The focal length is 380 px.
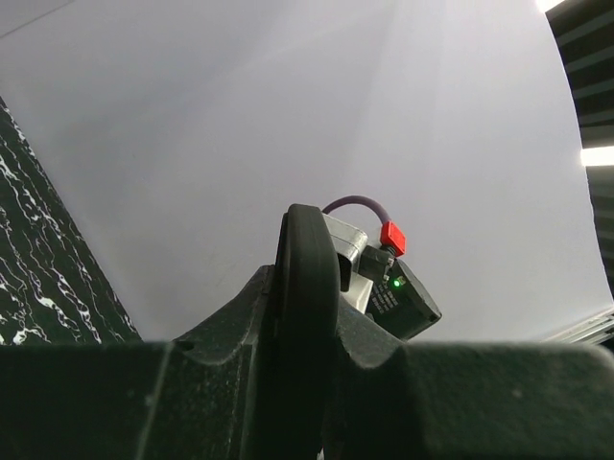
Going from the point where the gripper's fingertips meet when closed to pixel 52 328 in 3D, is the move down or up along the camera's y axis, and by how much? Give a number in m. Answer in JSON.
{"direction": "down", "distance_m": 0.118}

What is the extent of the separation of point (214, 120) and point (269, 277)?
647mm

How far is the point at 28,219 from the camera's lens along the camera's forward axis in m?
0.584

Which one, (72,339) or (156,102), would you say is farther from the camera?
(156,102)

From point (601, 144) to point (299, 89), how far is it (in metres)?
2.412

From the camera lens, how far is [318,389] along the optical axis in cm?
8.6

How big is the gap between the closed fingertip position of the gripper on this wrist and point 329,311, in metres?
0.058

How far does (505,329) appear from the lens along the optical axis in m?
0.803

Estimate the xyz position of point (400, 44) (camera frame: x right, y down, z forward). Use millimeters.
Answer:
(186, -349, 690)

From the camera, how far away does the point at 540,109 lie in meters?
0.707

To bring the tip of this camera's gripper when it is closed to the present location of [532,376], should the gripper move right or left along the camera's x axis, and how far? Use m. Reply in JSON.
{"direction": "right", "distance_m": 0.022}

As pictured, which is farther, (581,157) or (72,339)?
(581,157)

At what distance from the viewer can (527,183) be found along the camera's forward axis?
735 millimetres

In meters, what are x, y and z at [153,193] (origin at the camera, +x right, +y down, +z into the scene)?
(-0.286, -0.078, 0.730)

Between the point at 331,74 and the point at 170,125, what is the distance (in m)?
0.320

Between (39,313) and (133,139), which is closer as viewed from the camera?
(39,313)

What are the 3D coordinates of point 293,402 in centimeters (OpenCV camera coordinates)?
(-0.2, 4.0, 8.8)

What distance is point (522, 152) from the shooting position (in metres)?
0.722

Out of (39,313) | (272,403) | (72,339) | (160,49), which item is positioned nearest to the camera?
(272,403)

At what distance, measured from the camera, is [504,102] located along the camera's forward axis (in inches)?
27.70

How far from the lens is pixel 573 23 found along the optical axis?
201.6 cm

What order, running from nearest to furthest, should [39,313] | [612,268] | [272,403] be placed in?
[272,403] → [39,313] → [612,268]

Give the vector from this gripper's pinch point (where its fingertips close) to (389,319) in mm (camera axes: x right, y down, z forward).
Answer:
(69, 47, 135)

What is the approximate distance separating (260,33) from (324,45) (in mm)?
123

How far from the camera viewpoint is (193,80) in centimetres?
71.0

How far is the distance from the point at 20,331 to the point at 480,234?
782 mm

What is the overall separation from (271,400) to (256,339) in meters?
0.019
